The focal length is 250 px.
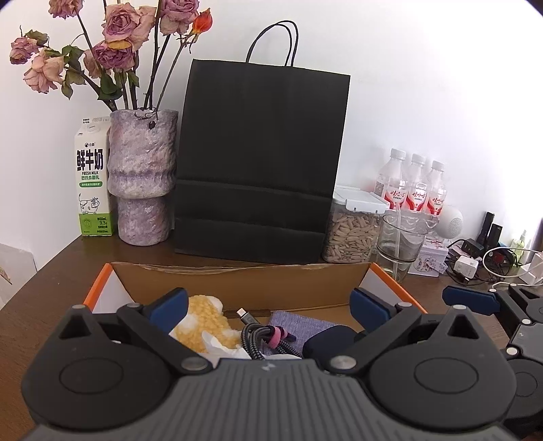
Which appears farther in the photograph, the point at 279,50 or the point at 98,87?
the point at 279,50

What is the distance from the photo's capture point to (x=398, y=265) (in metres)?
0.408

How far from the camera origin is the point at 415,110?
456 millimetres

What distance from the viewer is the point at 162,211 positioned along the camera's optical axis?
436 millimetres

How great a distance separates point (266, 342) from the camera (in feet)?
0.754

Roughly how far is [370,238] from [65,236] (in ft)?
2.439

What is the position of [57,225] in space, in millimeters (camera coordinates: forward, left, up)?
(510, 577, 6)

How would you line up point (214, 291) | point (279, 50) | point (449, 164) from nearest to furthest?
point (214, 291), point (279, 50), point (449, 164)

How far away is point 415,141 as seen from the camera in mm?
483

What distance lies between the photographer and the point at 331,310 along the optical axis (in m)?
0.328

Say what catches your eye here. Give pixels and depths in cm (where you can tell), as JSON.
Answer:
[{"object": "fuzzy yellow plush", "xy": [207, 319], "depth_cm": 21.2}, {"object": "brown wood table", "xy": [51, 282]}, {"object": "rough lilac vase", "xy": [143, 176], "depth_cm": 37.1}, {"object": "matte black paper bag", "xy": [258, 163], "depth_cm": 38.5}, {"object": "woven lilac cloth", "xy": [299, 326], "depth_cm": 28.4}, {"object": "milk carton", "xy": [92, 180], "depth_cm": 38.7}]

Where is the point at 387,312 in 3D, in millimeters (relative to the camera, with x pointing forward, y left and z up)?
(98, -51, -37)

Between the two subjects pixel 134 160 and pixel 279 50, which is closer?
pixel 134 160

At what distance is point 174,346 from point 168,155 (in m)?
0.391

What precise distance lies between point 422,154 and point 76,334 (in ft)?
2.100

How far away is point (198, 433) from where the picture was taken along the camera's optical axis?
3.5cm

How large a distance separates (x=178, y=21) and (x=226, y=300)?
375 mm

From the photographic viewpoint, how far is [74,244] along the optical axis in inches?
15.13
